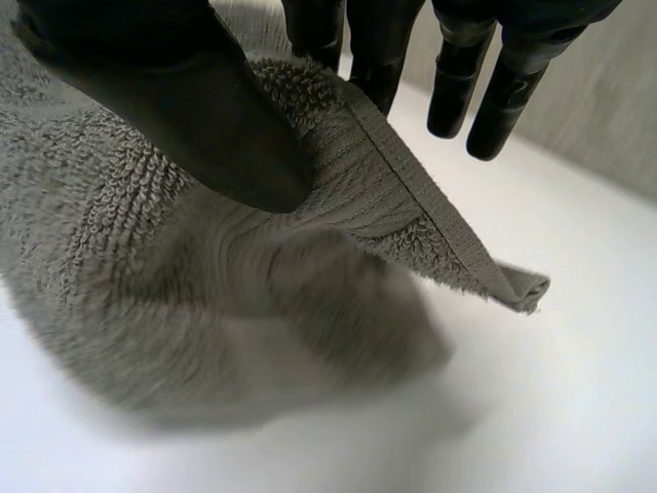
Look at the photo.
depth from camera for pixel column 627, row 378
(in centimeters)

29.0 cm

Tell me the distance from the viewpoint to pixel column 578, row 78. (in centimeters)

59.7 cm

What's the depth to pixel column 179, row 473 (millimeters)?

218 mm

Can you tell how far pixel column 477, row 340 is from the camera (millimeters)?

305 mm

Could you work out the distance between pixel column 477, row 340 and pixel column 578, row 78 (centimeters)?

50.6 cm

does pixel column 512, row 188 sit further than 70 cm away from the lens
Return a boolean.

false

